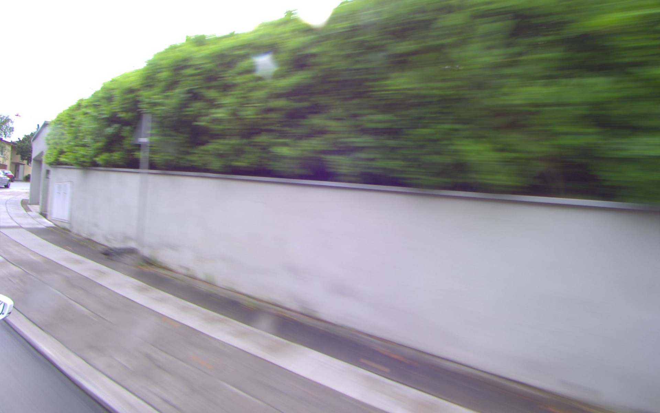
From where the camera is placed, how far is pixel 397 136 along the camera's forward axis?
371 cm

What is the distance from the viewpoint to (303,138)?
4677 mm

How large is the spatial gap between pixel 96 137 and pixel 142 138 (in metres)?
2.32

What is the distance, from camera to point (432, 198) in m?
3.66

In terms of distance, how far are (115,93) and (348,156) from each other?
15.7 feet

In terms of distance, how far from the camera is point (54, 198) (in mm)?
10440

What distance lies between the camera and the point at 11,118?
48.1 meters

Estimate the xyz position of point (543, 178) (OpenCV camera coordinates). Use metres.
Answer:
(2.30, -0.39, 3.68)

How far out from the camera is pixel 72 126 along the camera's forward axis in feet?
28.1

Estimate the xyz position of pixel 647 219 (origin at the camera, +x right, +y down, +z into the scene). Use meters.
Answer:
(2.59, 0.03, 2.78)

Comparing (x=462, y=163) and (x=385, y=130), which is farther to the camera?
(x=385, y=130)

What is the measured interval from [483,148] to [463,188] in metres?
0.75

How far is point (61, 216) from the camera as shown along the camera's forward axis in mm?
9783

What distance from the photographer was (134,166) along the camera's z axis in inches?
330

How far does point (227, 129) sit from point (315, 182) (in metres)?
1.62

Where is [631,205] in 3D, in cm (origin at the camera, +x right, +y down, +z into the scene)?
(284, -9, 321)

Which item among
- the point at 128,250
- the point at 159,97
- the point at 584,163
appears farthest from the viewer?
the point at 128,250

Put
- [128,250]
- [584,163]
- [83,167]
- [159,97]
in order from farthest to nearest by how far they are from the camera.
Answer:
[83,167], [128,250], [159,97], [584,163]

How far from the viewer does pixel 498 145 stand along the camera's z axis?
327cm

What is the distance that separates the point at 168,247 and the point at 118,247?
195 cm

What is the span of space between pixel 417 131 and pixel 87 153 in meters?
8.01

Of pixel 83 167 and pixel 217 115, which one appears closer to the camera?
pixel 217 115
